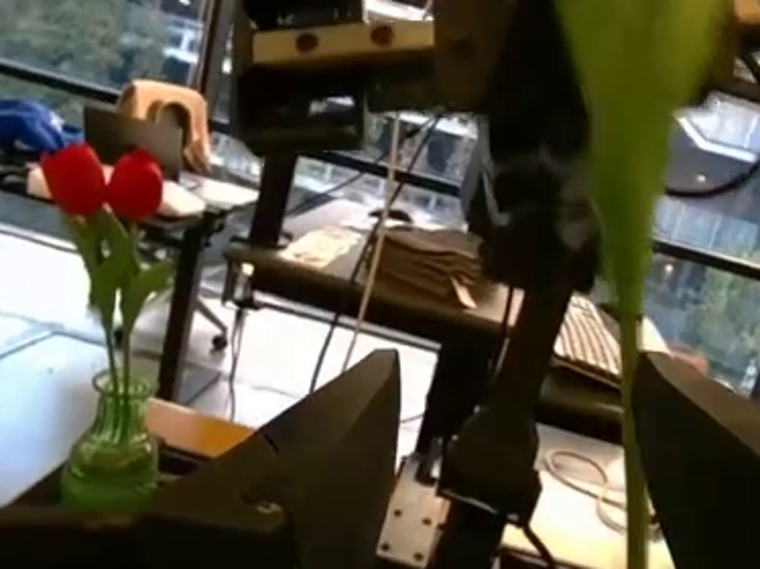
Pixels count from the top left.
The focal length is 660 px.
* **fingertip-to-maroon tulip at column 72, row 167 distance:** 16 in
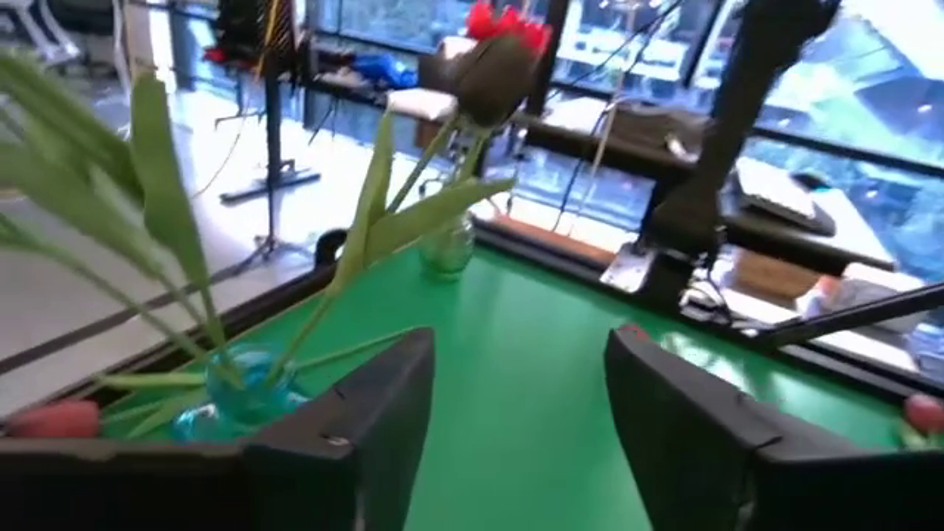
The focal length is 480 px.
* **fingertip-to-blue vase at column 247, row 407 distance:** 8 in
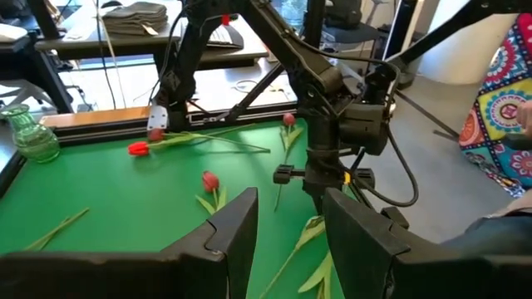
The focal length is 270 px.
* **fingertip-to-green stem at column 293, row 253 distance:** 16 in
